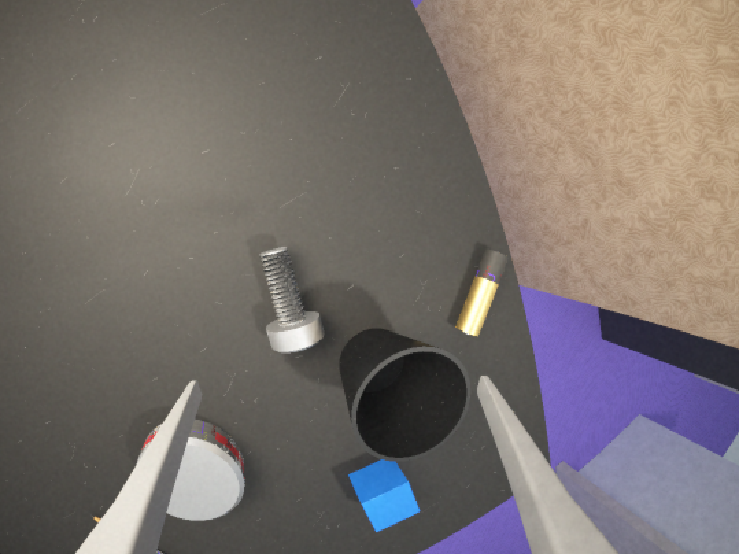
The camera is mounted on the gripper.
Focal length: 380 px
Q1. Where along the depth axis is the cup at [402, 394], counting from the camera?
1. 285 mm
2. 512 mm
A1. 1

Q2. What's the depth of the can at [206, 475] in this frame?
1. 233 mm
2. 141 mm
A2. 1

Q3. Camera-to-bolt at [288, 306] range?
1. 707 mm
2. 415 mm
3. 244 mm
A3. 3

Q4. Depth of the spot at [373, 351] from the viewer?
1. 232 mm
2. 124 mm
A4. 1

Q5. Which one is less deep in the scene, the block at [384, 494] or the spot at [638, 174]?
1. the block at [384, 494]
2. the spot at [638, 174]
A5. 1

